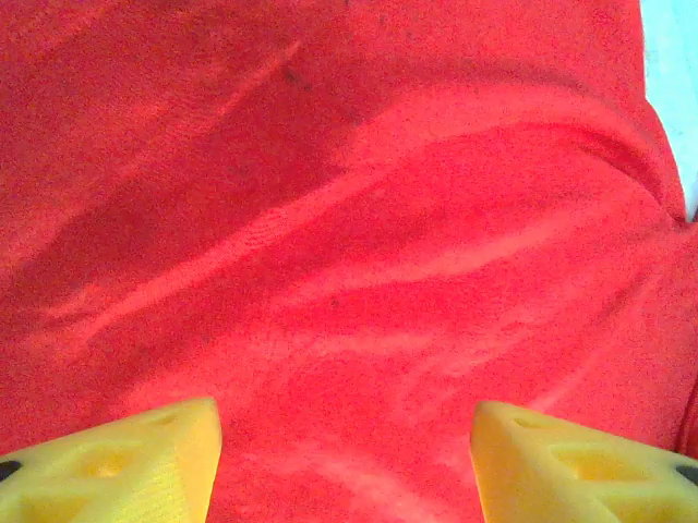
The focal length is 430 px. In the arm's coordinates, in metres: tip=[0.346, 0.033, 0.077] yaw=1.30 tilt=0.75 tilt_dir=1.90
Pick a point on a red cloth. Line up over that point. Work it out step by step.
Red cloth: at (352, 220)
Spot straight below the gripper: (230, 358)
Gap right in the picture ~ 0.050 m
Gap up in the picture ~ 0.048 m
Picture right, in the arm's axes = (cos(yaw), sin(yaw)) = (cos(1.30), sin(1.30)) = (0.267, 0.964)
Picture up, in the arm's axes = (-sin(yaw), cos(yaw)) = (-0.964, 0.267)
Move = gap right * picture right + gap up * picture up = 0.050 * (0.267, 0.964) + 0.048 * (-0.964, 0.267) = (-0.033, 0.061) m
New position = tip + move = (0.346, 0.033) + (-0.033, 0.061) = (0.313, 0.094) m
Length of the move = sqrt((-0.033)**2 + 0.061**2) = 0.069 m
Already lined up (within 0.02 m)? 0.069 >= 0.02, so no
